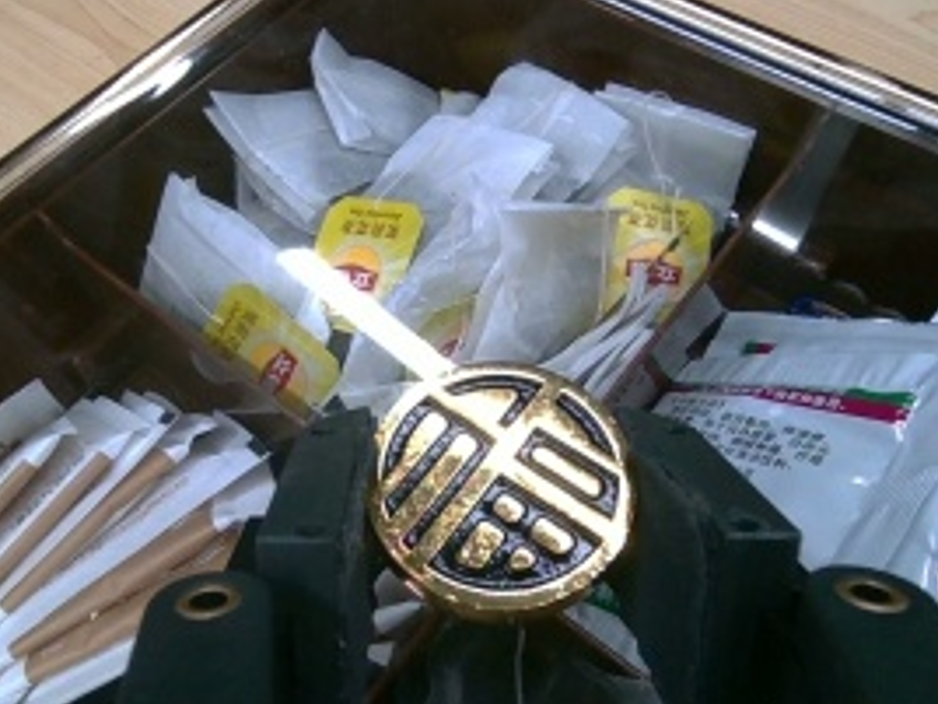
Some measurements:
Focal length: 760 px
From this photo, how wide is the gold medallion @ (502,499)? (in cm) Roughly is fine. Just about 3 cm.
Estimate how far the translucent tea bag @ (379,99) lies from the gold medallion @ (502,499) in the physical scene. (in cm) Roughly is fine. approx 15 cm
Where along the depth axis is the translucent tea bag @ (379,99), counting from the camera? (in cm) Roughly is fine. The camera is 20 cm from the translucent tea bag @ (379,99).
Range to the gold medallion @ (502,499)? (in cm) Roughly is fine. The depth is 9 cm.
